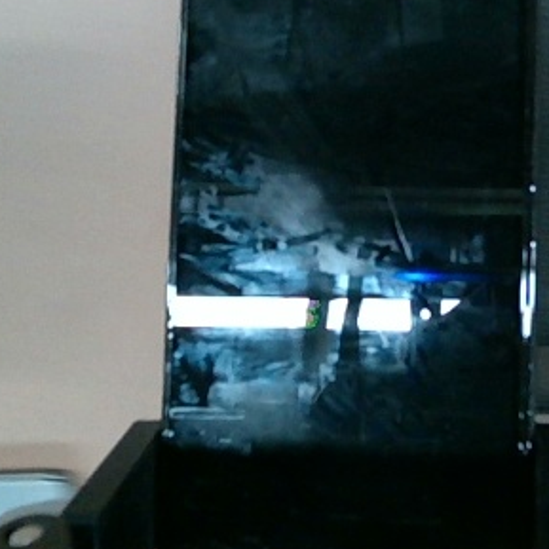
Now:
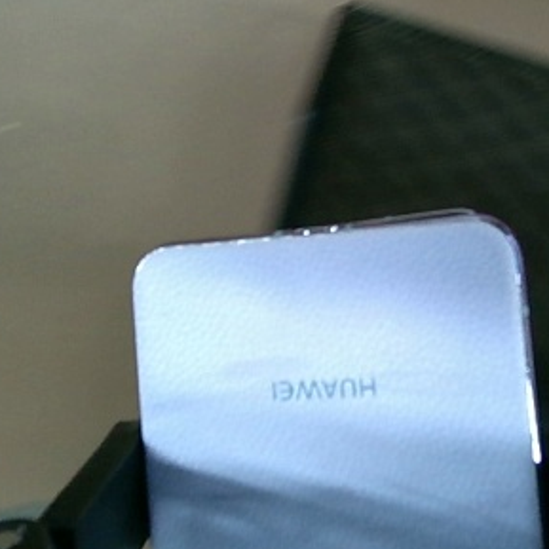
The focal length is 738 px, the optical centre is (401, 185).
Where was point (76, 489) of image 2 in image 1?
on the gripper
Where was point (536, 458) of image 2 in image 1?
on the gripper
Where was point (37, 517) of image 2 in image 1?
on the gripper
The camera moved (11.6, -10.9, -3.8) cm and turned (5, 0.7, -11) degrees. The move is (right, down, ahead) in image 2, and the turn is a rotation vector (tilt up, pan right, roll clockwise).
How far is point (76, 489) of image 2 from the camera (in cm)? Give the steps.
In image 1: it moves with the camera, so can't triangulate
Depth: about 12.5 cm
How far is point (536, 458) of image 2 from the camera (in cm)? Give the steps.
In image 1: it moves with the camera, so can't triangulate
Depth: about 14.2 cm
